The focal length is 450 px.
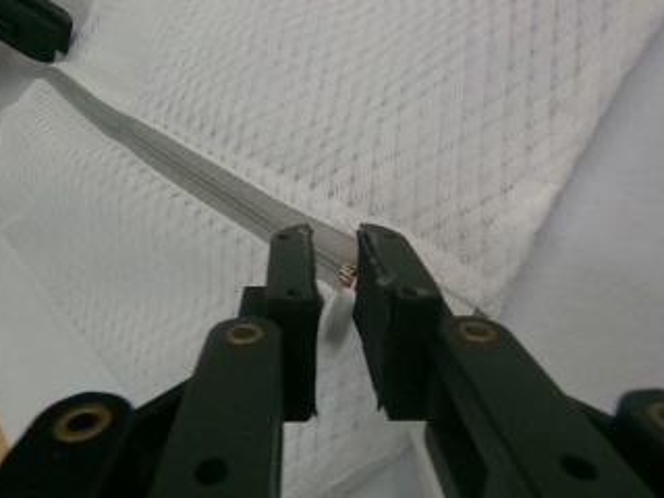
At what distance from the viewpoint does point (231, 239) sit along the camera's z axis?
0.544 feet

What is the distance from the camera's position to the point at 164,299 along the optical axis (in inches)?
6.74

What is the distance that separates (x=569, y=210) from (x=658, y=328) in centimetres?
3.7

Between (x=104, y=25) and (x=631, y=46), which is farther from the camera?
(x=104, y=25)

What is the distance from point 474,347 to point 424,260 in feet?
0.19

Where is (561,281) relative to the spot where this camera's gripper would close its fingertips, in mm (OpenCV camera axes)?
(59, 2, 11)

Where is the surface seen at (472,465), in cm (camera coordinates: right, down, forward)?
(1.9, 3.0, 6.3)

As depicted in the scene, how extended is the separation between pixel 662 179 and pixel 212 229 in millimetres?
142

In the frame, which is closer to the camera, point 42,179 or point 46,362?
point 46,362

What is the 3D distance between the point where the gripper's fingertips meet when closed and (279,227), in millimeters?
55

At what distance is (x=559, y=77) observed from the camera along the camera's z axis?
0.14 metres

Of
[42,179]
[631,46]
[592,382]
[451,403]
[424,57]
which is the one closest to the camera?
[451,403]

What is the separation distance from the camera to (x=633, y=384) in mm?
110

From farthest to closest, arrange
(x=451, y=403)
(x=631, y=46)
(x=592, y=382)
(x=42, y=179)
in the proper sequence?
(x=42, y=179), (x=631, y=46), (x=592, y=382), (x=451, y=403)

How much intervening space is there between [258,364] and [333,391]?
62mm

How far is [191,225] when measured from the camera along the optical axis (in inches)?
6.90

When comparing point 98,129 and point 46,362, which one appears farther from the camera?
point 98,129

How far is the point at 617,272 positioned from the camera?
0.393 feet

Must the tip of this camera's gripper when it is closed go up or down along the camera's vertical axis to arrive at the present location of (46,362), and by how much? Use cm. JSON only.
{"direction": "down", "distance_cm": 4.3}

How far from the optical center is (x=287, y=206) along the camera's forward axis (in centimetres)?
16.3

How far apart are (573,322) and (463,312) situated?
0.108 feet

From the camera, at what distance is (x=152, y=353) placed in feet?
0.55

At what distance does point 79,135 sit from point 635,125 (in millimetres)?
244

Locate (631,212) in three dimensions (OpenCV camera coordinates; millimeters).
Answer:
(79, -10, 123)

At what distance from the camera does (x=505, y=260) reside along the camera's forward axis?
0.11 m

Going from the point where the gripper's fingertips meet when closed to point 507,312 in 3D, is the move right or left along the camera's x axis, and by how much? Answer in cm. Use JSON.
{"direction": "right", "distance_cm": 4.2}

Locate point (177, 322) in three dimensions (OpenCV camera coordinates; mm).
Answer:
(-58, 27, 165)
